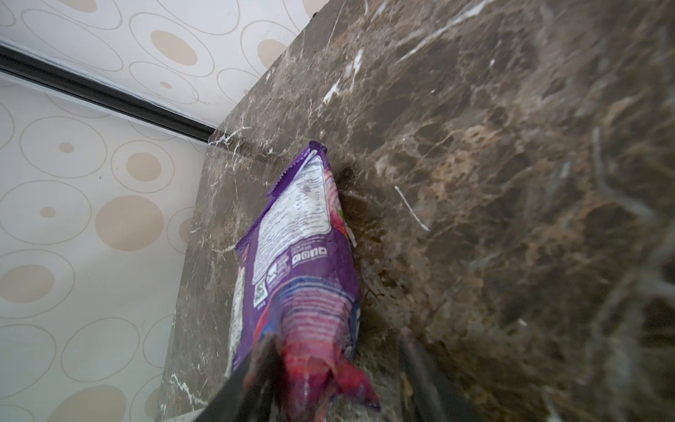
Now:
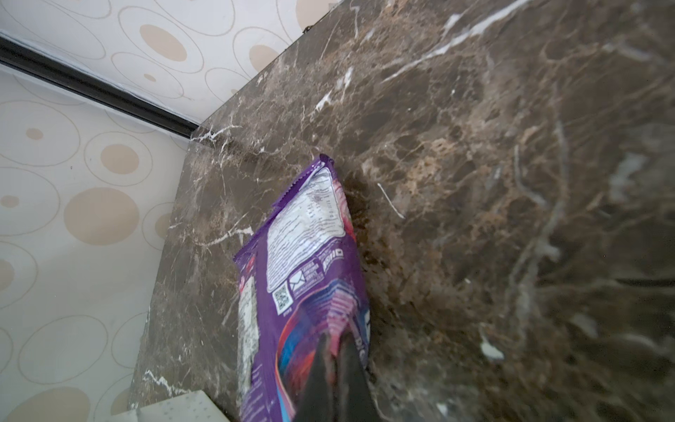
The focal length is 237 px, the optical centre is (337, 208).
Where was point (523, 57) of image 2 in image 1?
[602, 0]
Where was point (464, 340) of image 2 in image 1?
[520, 407]
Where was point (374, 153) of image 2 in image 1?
[390, 149]
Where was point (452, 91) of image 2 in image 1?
[492, 61]
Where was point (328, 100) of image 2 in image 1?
[336, 91]
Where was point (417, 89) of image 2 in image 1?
[442, 65]
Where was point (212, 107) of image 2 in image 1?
[226, 109]
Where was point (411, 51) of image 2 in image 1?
[434, 19]
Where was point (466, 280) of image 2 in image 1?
[521, 321]
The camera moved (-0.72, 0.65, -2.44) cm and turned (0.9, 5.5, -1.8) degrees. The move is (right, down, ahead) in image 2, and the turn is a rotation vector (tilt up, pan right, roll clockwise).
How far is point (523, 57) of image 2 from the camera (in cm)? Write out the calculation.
In image 1: (602, 0)
Lens distortion: small, but non-square pixels can throw off triangulation
Depth ≈ 10.5 cm
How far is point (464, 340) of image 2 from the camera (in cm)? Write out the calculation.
In image 1: (520, 407)
Lens distortion: small, but non-square pixels can throw off triangulation
Depth ≈ 9.8 cm
